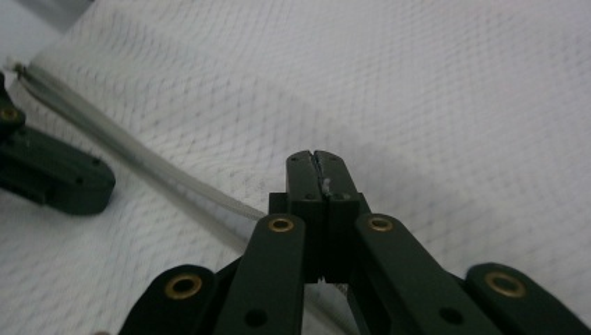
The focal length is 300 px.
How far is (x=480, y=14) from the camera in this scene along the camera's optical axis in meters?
0.192

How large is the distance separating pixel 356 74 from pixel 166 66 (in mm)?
112

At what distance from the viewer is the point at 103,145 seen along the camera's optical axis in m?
0.159

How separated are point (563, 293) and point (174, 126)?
7.01 inches

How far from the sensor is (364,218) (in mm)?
75

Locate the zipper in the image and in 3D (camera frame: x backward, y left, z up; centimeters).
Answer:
(140, 157), at (-15.1, 7.8, 0.5)

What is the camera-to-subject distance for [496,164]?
135 mm

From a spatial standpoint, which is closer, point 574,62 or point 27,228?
point 27,228

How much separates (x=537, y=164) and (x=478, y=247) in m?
0.054

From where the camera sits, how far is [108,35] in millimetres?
199

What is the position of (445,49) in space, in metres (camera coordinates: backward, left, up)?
(-0.177, -0.089, 0.069)

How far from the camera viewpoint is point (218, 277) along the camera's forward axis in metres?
0.063

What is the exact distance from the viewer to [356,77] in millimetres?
171

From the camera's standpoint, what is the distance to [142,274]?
12.0cm

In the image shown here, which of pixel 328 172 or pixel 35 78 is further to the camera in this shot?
pixel 35 78

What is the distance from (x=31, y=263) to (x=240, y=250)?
0.091 metres

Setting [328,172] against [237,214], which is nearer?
[328,172]

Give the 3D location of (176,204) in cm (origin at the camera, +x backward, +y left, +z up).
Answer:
(-13.7, 5.3, -1.7)
